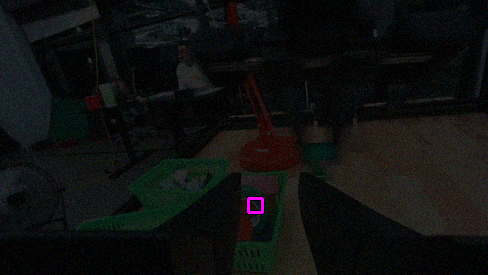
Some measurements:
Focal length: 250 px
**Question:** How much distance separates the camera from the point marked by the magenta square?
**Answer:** Approx. 0.312 meters

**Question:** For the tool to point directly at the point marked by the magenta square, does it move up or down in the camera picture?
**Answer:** Down

